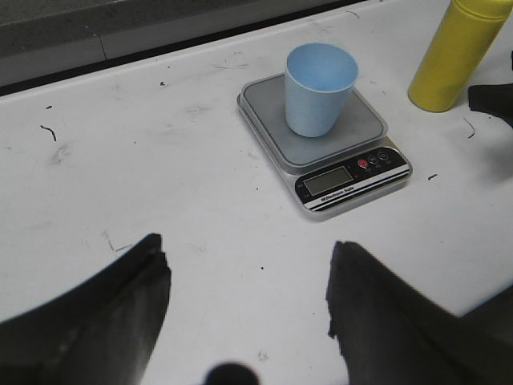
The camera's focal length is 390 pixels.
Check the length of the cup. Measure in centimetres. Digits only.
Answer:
9.9
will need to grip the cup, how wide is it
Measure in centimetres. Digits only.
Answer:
6.7
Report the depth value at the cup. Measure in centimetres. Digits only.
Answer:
44.3
